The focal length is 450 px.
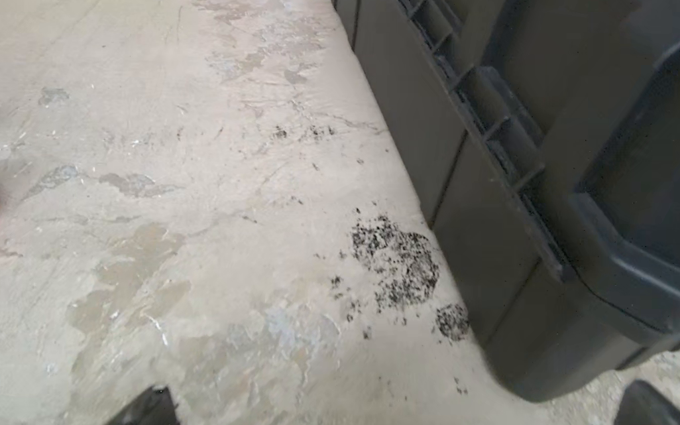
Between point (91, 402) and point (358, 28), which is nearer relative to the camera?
point (91, 402)

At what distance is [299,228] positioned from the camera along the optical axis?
263 millimetres

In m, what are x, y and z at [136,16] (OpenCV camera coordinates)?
(-0.164, -0.150, 0.371)

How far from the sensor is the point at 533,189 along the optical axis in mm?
151

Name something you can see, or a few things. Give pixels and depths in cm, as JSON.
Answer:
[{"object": "black toolbox", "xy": [622, 67], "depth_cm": 11.4}]

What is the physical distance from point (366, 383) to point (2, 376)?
14.5cm

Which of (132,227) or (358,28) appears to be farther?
(358,28)

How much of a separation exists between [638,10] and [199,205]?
22.6 cm

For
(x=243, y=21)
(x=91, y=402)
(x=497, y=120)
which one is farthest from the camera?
(x=243, y=21)

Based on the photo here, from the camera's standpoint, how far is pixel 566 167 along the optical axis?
0.449ft

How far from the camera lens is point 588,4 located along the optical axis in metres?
0.131

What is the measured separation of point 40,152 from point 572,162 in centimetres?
27.9

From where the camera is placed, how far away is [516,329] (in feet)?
0.627

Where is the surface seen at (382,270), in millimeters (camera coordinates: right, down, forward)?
(25, 29, 252)

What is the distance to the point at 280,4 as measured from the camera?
423 mm

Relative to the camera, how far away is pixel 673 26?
104 millimetres

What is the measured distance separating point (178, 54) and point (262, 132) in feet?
0.338

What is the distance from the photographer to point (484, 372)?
223 mm
